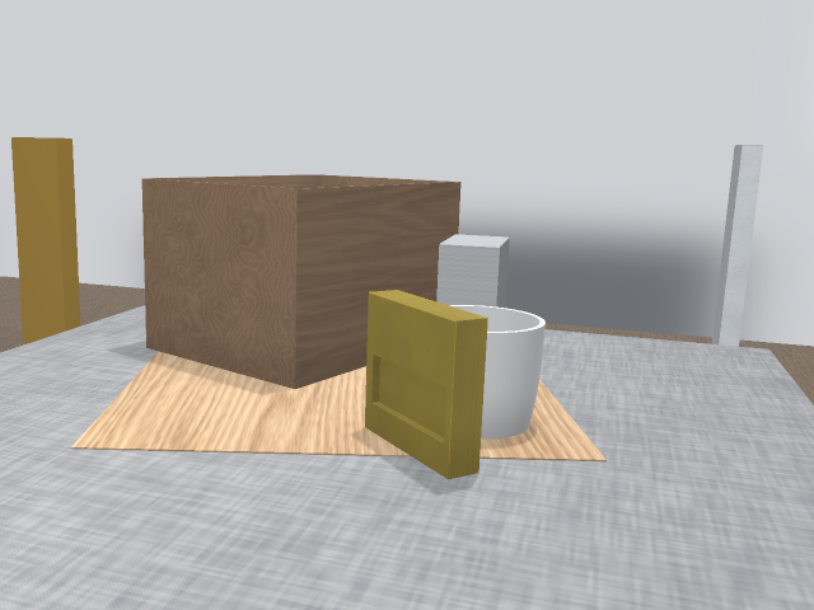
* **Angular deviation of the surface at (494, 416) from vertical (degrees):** 8
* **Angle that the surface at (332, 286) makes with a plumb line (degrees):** 0
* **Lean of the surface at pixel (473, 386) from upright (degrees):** 0
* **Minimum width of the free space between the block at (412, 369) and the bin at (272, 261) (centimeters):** 10.6
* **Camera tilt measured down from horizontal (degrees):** 11
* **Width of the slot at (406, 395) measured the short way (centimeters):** 3.6
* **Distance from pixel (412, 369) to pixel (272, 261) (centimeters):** 19.8
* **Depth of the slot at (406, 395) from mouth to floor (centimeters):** 0.6
